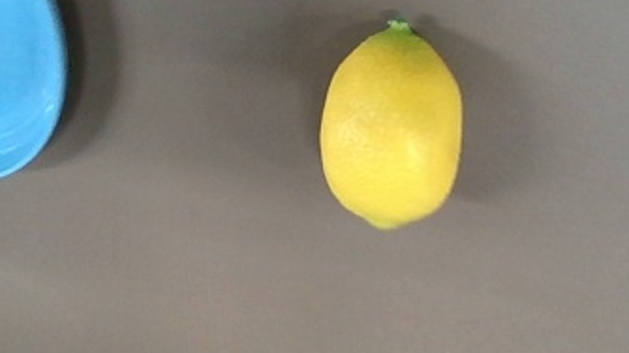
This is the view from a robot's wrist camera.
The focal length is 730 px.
To pick up the lemon at <395, 102>, how wide is it across (centimetres)?
5.8
how long is the thing, the lemon at <395, 102>
Give it in centimetres.
9.3
Please tell me the depth of the lemon at <395, 102> as seen from the camera. Give it in centimetres.
29.7
